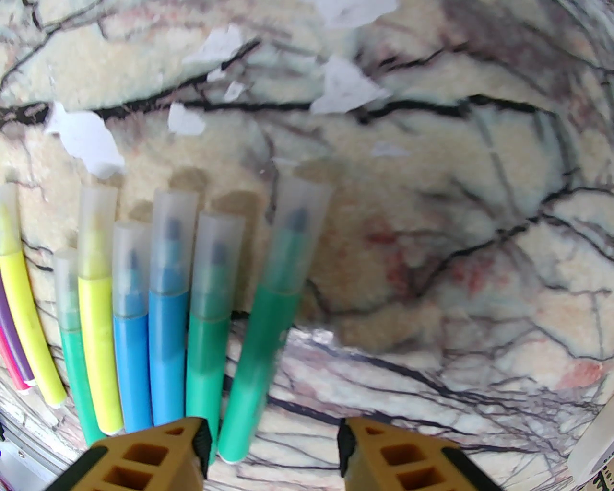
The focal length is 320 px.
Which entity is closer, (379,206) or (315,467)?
(379,206)

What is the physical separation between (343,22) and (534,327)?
0.493ft

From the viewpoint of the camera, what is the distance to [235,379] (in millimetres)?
119

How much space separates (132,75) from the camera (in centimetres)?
10.0

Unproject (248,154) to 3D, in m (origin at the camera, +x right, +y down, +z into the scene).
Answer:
(-0.009, -0.031, 0.104)

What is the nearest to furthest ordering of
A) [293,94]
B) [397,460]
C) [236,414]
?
[397,460], [293,94], [236,414]

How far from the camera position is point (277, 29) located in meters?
0.090

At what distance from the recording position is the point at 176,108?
102 millimetres

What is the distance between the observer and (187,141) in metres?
0.104

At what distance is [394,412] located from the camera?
12.5 centimetres

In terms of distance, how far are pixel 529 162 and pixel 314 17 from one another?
0.096 m

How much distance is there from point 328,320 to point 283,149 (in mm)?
62

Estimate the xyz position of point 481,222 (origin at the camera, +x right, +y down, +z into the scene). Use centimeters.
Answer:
(7.5, -0.9, 9.9)

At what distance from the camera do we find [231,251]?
4.20 inches

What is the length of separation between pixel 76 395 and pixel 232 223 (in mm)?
128

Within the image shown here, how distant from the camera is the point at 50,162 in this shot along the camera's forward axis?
0.112m

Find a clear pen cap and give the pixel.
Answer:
[300,230]

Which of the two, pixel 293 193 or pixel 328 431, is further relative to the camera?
pixel 328 431
